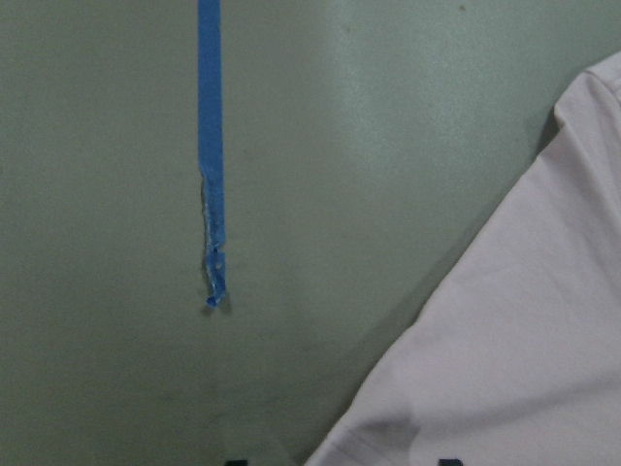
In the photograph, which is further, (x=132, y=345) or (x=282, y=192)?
(x=282, y=192)

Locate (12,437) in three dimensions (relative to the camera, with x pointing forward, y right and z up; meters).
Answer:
(0.153, -0.102, -0.069)

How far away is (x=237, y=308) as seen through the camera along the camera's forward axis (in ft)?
0.57

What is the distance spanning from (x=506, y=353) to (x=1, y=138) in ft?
0.72

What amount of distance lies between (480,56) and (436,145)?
53 mm

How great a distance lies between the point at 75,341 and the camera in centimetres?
16.3

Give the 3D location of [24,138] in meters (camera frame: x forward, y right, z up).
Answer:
(0.179, -0.114, 0.039)

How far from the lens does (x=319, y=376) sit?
0.17 m

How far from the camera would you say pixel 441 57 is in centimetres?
21.1

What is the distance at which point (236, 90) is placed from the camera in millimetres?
195

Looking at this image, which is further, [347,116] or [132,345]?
[347,116]

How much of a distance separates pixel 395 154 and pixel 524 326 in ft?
0.29

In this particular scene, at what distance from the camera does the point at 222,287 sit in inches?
6.84

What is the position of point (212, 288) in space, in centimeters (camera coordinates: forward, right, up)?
(17.3, -3.8, -2.0)

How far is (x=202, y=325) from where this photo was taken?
17.0 cm

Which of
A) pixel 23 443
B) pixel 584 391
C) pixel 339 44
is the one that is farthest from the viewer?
pixel 339 44

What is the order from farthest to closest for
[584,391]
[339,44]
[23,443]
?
[339,44] > [584,391] > [23,443]

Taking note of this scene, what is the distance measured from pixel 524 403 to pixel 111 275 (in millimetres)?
167

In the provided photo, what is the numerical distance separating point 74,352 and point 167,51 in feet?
0.42

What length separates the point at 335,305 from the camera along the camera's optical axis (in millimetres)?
177

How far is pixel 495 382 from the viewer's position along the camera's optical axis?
6.97 inches

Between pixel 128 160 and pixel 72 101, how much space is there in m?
0.04

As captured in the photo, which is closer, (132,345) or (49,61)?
(132,345)
